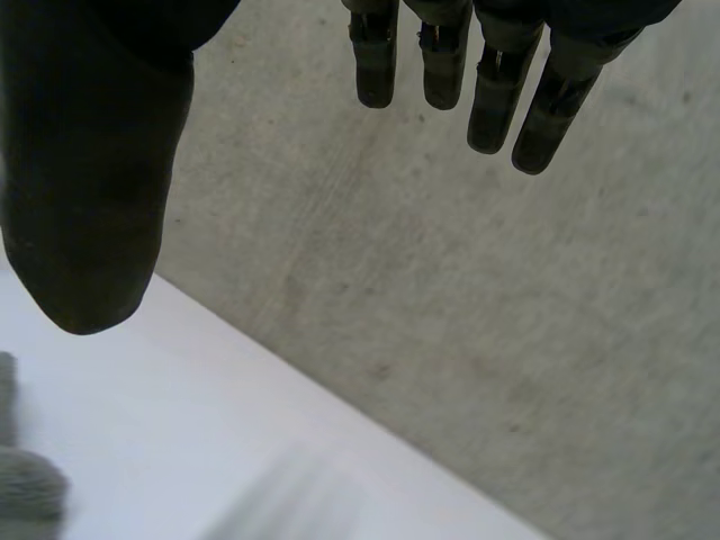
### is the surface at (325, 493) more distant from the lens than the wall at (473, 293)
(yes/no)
no

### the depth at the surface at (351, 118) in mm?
672

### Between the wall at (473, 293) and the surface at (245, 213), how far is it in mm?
377

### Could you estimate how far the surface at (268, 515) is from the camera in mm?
396

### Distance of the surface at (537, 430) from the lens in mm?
617

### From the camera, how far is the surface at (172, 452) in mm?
402

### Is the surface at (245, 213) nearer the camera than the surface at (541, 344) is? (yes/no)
no

